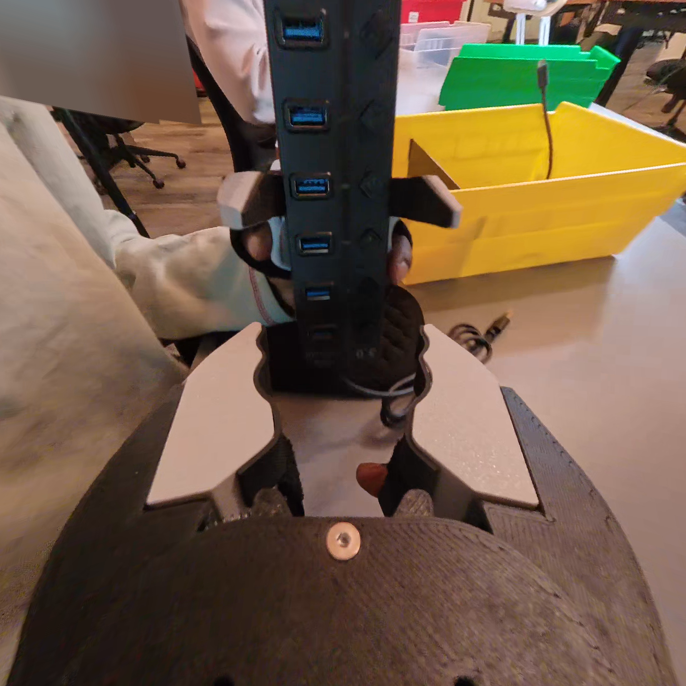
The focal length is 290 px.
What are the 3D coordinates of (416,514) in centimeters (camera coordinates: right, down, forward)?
(1.4, 3.4, 5.7)

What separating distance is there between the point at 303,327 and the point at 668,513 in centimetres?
24.8

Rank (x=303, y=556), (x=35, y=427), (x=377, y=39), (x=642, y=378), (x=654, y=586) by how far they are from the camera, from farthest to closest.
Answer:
(x=642, y=378), (x=654, y=586), (x=35, y=427), (x=377, y=39), (x=303, y=556)

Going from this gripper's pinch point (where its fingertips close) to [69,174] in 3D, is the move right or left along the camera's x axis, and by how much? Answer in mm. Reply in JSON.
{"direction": "left", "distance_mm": 193}

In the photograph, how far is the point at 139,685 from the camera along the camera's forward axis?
3.6 cm

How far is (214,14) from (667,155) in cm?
78.1

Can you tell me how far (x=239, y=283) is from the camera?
241 millimetres

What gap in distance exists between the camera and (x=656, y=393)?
0.746 feet

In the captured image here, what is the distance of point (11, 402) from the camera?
0.12 metres

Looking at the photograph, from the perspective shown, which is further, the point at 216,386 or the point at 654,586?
the point at 654,586

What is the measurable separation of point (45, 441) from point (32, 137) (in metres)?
0.19

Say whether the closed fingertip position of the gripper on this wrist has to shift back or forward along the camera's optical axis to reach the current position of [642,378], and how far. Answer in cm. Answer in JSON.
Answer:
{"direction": "forward", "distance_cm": 9.1}

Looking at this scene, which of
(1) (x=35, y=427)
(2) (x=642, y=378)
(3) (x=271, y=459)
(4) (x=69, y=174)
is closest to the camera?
(3) (x=271, y=459)

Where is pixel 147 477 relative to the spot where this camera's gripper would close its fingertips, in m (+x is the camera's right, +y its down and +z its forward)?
(-0.043, 0.038, -0.081)

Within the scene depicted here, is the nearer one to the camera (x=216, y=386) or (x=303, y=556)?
(x=303, y=556)

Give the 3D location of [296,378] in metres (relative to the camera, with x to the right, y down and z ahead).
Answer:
(-0.037, 0.028, 0.226)

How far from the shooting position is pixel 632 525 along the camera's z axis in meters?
0.17

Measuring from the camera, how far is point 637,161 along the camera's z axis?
307mm

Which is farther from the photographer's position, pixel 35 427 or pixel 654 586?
pixel 654 586

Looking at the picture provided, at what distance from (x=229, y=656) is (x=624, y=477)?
256 millimetres

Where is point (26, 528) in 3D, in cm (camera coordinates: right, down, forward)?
(-14.4, 8.4, 13.1)

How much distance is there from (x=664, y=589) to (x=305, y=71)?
0.978 ft

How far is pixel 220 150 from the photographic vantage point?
2.63m

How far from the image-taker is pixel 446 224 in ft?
0.32

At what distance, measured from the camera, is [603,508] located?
59 millimetres

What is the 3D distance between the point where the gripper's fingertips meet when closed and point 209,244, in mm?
168

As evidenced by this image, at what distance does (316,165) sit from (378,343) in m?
0.09
